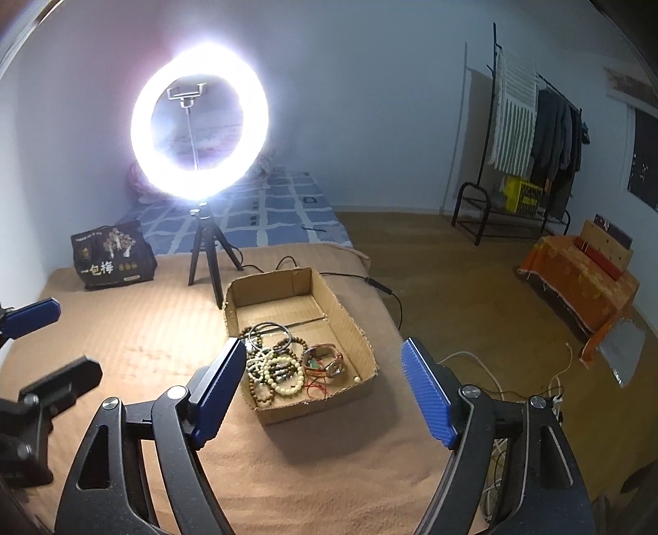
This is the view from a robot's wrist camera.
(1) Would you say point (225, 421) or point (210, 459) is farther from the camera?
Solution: point (225, 421)
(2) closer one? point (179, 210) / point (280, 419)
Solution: point (280, 419)
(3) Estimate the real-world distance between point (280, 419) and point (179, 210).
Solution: 96.3 cm
